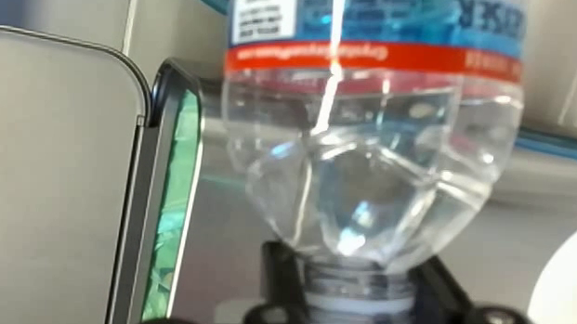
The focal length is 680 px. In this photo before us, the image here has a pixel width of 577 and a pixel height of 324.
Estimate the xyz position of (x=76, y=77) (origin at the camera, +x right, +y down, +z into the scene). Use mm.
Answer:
(-110, -44, 348)

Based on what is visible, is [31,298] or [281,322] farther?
[31,298]

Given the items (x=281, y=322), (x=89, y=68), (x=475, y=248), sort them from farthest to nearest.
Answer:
(x=89, y=68) > (x=475, y=248) > (x=281, y=322)

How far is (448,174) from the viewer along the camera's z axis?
0.490 feet

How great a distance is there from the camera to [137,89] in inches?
13.76

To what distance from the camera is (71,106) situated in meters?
0.35

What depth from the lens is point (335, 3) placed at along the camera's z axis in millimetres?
139

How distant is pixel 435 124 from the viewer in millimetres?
145

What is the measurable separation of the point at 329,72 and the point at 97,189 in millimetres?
250

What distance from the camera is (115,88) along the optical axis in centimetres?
35.0

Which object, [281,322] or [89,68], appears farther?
[89,68]

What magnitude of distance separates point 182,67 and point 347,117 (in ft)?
0.58

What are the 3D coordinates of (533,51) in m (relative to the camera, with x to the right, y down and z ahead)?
(0.138, -0.062, 0.409)

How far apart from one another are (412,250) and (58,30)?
16.20 inches

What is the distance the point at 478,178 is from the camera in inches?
6.00

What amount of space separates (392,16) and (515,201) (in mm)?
205

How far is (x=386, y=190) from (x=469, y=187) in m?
0.02

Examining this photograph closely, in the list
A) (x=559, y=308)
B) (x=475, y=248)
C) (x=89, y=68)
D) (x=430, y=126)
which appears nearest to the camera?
(x=430, y=126)

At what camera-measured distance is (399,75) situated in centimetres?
14.0

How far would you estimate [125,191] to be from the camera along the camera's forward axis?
364 mm

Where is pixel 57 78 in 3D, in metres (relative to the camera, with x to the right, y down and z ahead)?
(-0.120, -0.043, 0.347)
